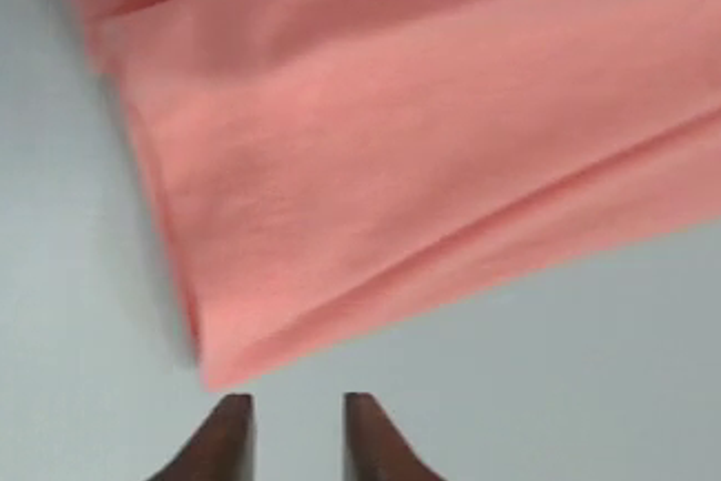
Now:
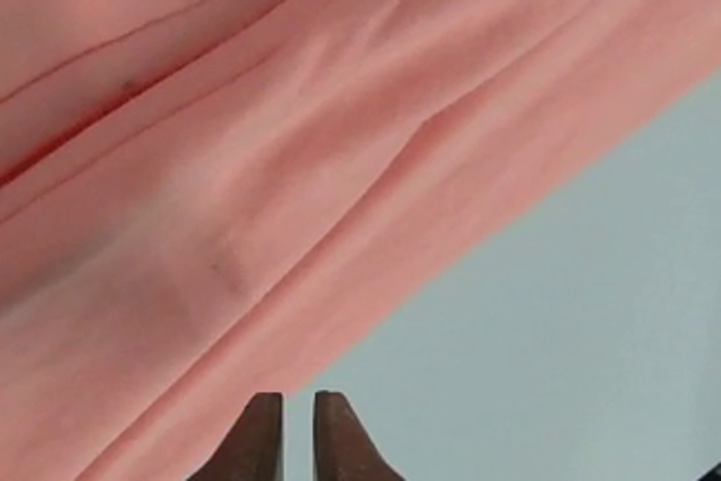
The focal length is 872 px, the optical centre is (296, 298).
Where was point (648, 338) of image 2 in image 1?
out of view
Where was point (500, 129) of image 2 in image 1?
out of view
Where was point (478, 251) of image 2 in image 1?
out of view
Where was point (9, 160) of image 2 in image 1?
out of view
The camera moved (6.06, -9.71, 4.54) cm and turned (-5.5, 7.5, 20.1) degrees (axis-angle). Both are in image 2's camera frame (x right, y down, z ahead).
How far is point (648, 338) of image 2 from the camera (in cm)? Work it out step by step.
Same point in image 1: out of view, so can't triangulate
Estimated depth ≈ 31.5 cm
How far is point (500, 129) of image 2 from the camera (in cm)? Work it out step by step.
Same point in image 1: out of view, so can't triangulate
Estimated depth ≈ 19.2 cm
